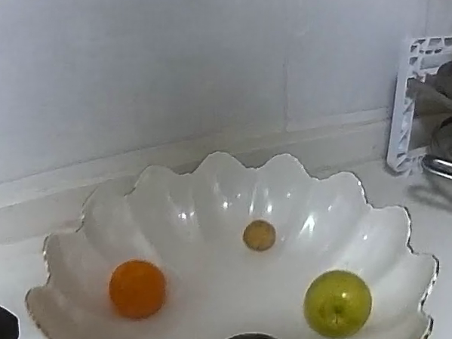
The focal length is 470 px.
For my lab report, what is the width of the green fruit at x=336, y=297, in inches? My estimate is 1.8 in.
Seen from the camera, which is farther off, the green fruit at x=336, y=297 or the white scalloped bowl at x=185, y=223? Farther: the white scalloped bowl
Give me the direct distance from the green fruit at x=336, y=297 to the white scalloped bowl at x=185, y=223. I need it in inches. Approximately 6.4 in.
